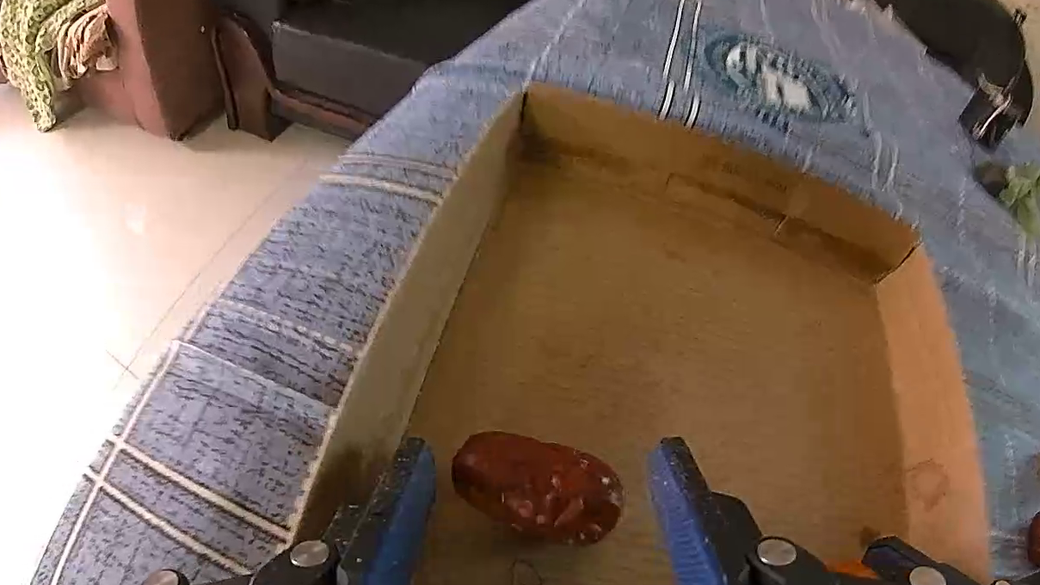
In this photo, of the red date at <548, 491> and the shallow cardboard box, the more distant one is the shallow cardboard box.
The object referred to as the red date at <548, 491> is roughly 4.3 cm long.
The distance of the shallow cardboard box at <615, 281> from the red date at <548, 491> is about 9.5 cm.
